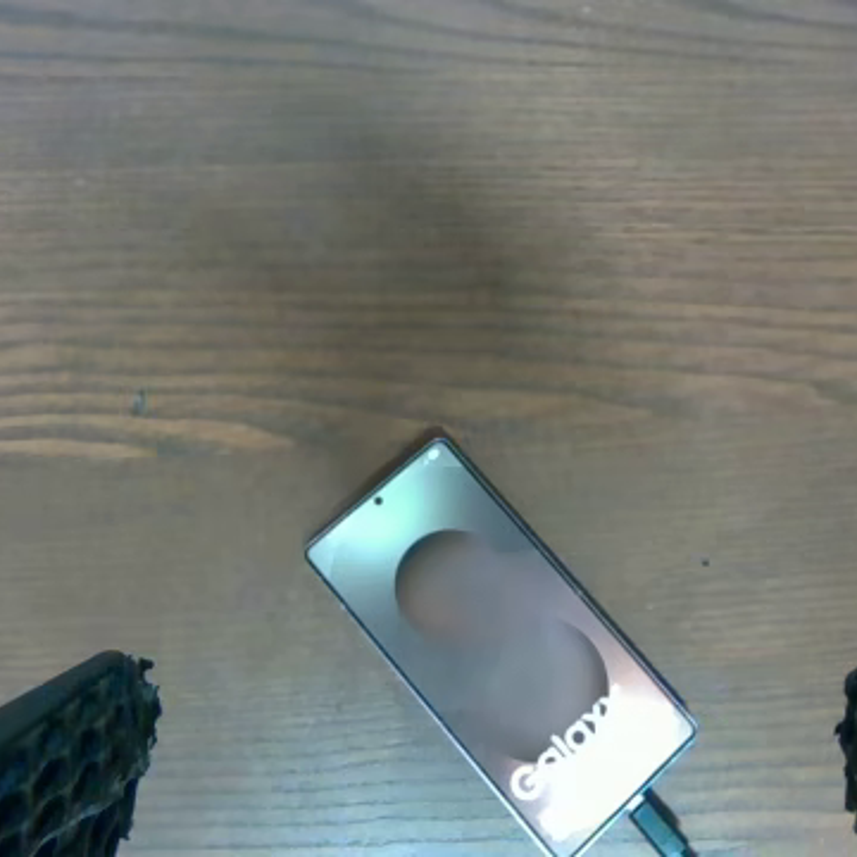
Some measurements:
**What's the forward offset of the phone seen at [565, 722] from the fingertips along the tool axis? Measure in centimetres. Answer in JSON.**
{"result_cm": 15.6}

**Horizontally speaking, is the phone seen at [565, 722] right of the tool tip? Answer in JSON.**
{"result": true}

